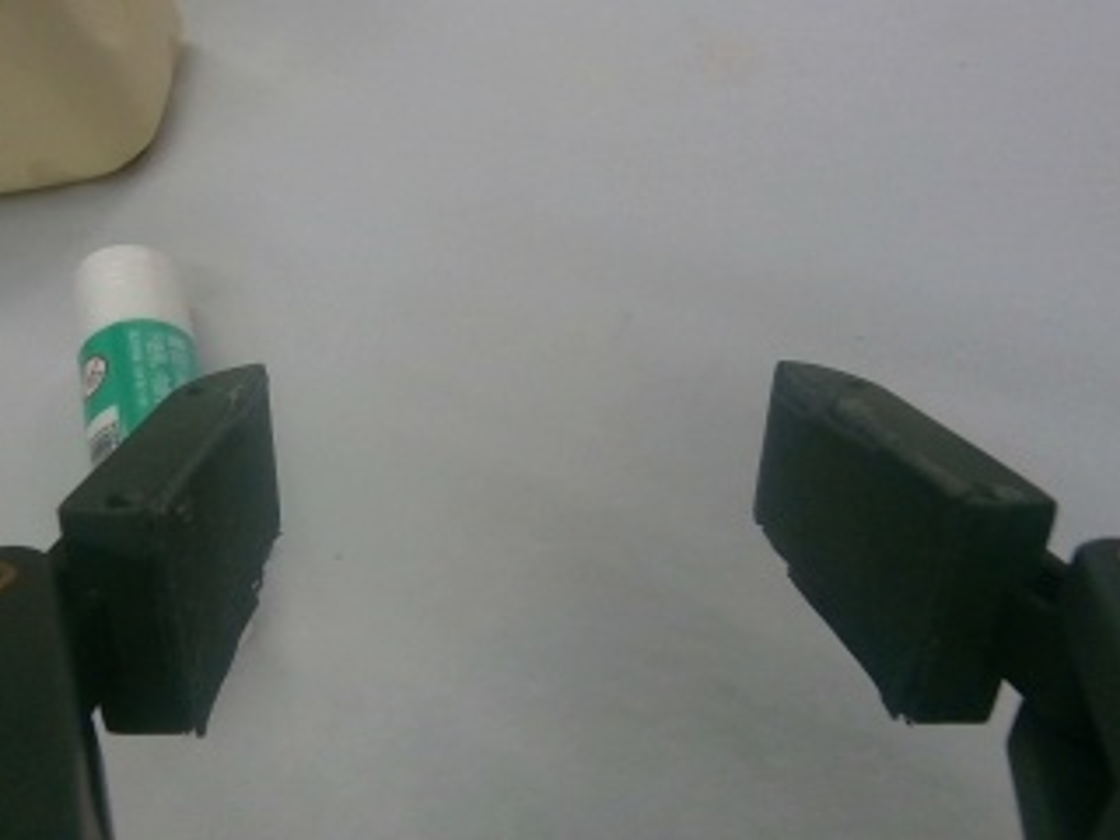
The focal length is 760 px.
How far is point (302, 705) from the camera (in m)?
0.14
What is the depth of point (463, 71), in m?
0.23
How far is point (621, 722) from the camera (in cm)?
13.1
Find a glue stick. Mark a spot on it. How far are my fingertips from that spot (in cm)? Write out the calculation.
Where the fingertips would meet: at (524, 478), depth: about 11.2 cm
Glue stick: at (138, 355), depth: about 15.8 cm
Forward = object depth - fingertip depth = 15.8 - 11.2 = 4.6 cm
Right of the fingertips: about -7.7 cm
Down from the fingertips: about -2.2 cm
Total distance = sqrt(forward^2 + right^2 + down^2) = sqrt(4.6^2 + (-7.7)^2 + (-2.2)^2) = 9.2 cm
